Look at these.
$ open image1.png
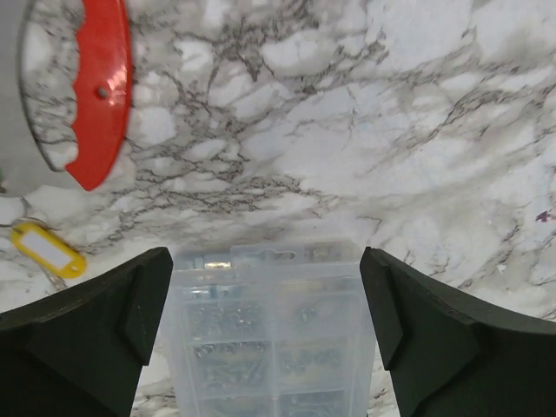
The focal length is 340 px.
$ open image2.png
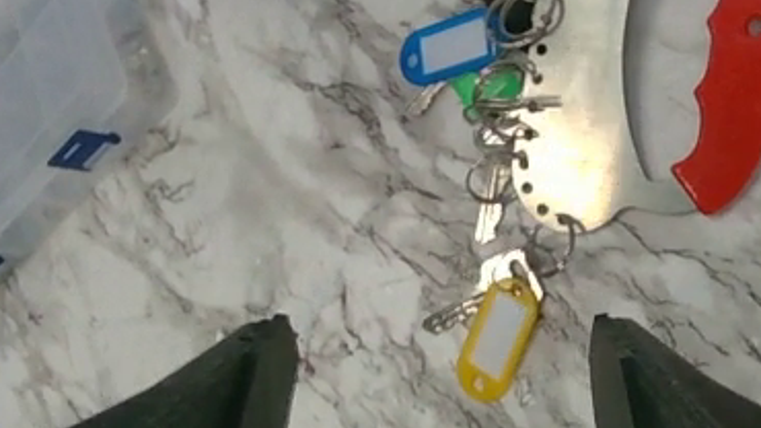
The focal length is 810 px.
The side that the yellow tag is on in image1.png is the left.
